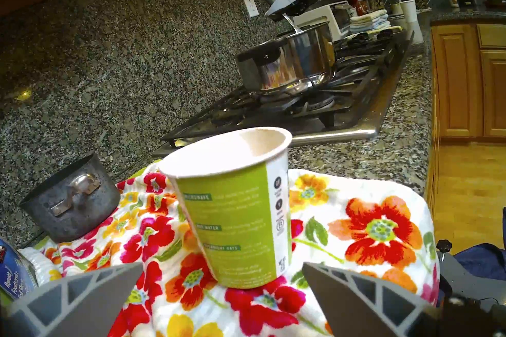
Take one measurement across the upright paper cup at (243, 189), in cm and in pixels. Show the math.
Physical span ≈ 11.7 cm
Opposite edges: (217, 134), (282, 273)
Span in pixels = sqrt((282 - 217)^2 + (273 - 134)^2) = 153 px
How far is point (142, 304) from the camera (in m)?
0.206
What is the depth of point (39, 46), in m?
0.472
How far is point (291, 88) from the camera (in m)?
0.456
